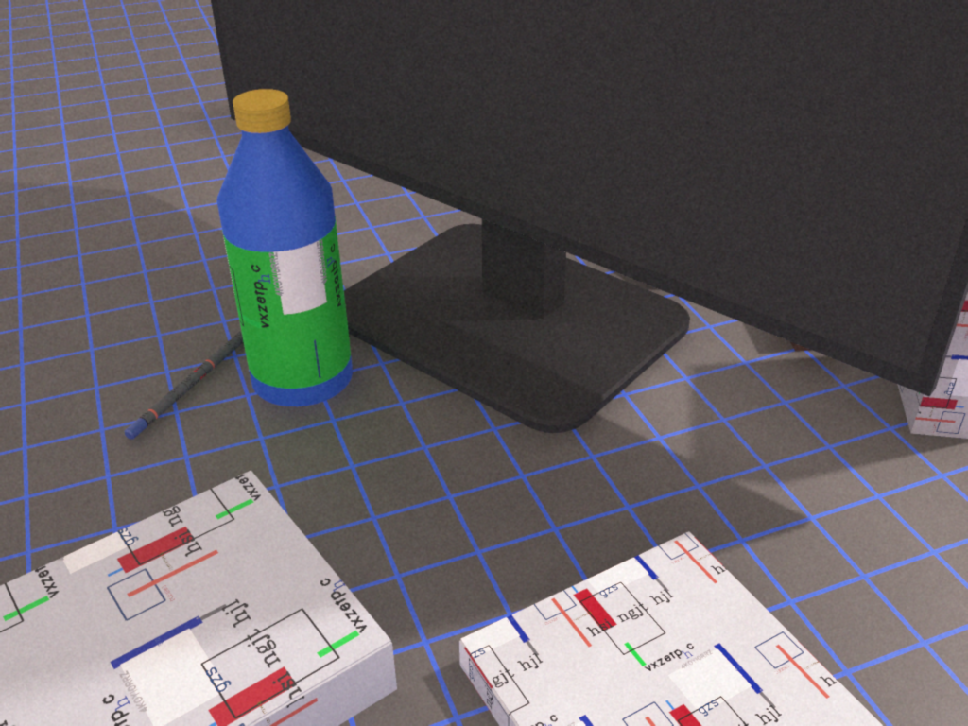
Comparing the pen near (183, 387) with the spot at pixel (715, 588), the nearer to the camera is the spot at pixel (715, 588).
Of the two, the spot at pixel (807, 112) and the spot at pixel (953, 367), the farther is the spot at pixel (953, 367).
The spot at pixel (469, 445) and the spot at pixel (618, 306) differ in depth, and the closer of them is the spot at pixel (469, 445).
